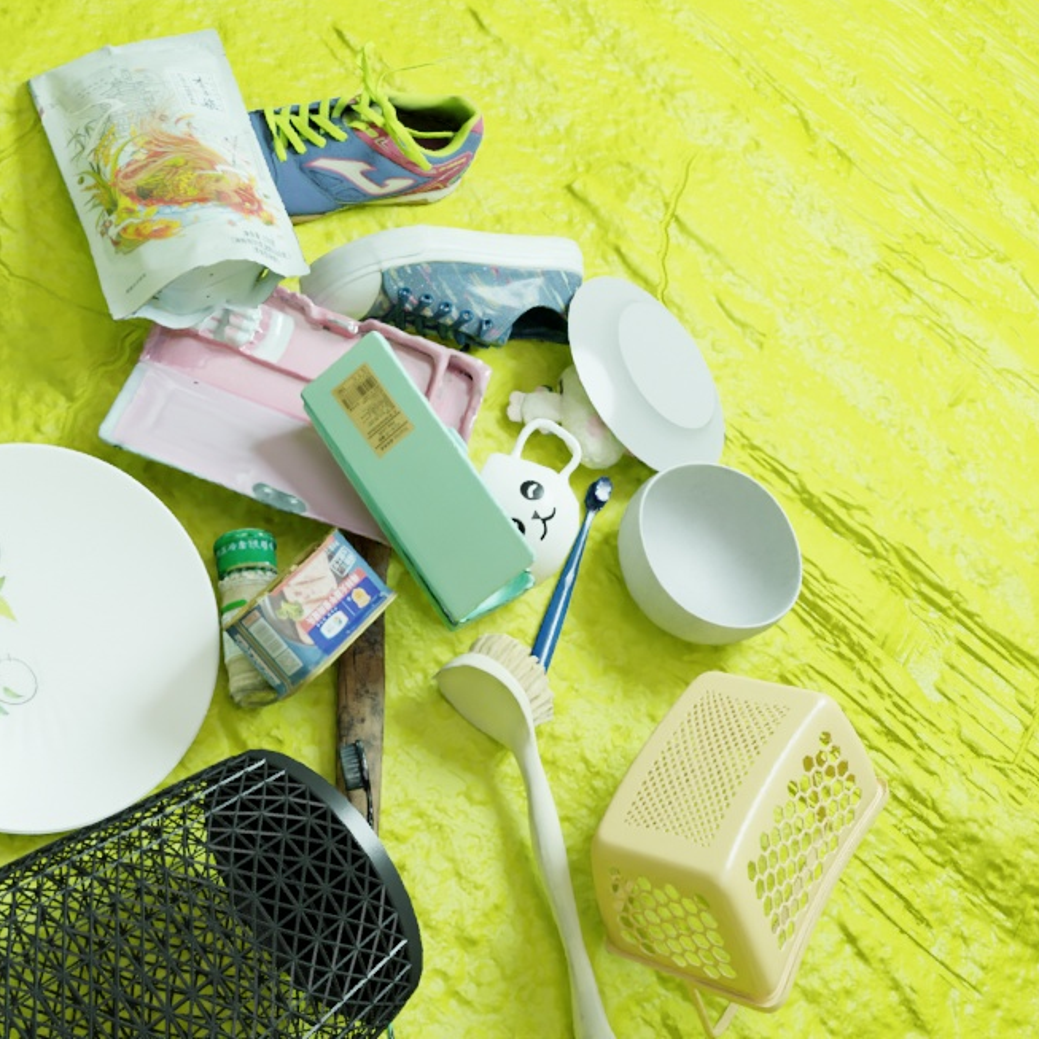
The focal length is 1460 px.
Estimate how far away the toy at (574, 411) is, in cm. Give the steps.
Edges: (509, 396), (626, 455)
Real size across the line of sight ≈ 9.7 cm
Size in pixels = √((626 − 509)² + (455 − 396)²) = 131 px
Depth = focal length × real size / size in pixels = 1460 × 9.7 / 131 = 108.1 cm
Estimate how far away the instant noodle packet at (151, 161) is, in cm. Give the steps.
Edges: (104, 46), (202, 321)
Real size across the line of sight ≈ 20.3 cm
Size in pixels = √((202 − 104)² + (321 − 46)²) = 292 px
Depth = focal length × real size / size in pixels = 1460 × 20.3 / 292 = 101.5 cm
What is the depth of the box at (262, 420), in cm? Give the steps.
Edges: (160, 326), (467, 438)
Real size across the line of sight ≈ 22.1 cm
Size in pixels = √((467 − 160)² + (438 − 326)²) = 327 px
Depth = focal length × real size / size in pixels = 1460 × 22.1 / 327 = 98.7 cm
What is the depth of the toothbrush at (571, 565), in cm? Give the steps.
Edges: (605, 476), (538, 663)
Real size across the line of sight ≈ 14.0 cm
Size in pixels = √((605 − 538)² + (663 − 476)²) = 199 px
Depth = focal length × real size / size in pixels = 1460 × 14.0 / 199 = 102.7 cm
